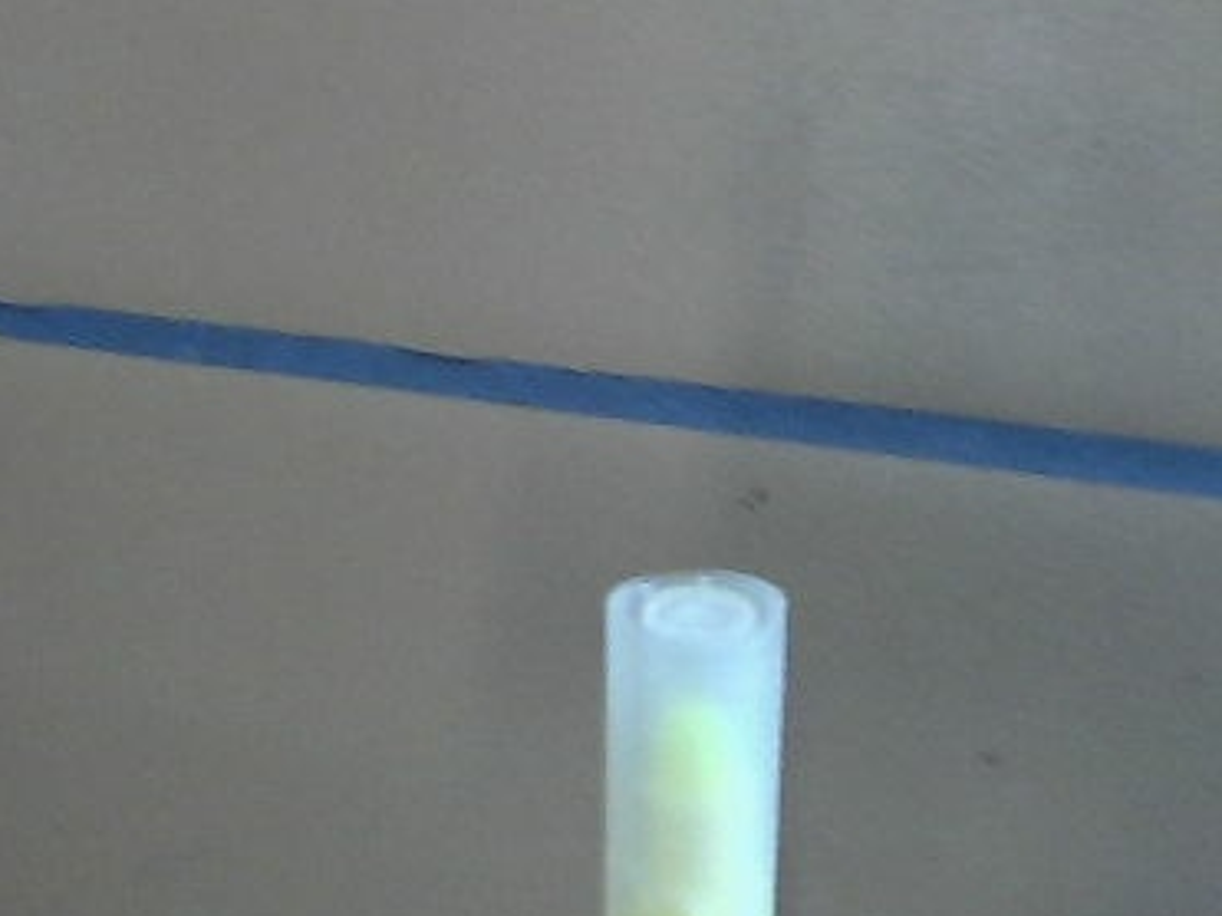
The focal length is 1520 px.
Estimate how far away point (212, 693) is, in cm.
31.6
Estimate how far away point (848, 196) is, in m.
0.327
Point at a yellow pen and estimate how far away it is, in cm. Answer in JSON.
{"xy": [693, 637], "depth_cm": 13.0}
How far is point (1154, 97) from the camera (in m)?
0.322
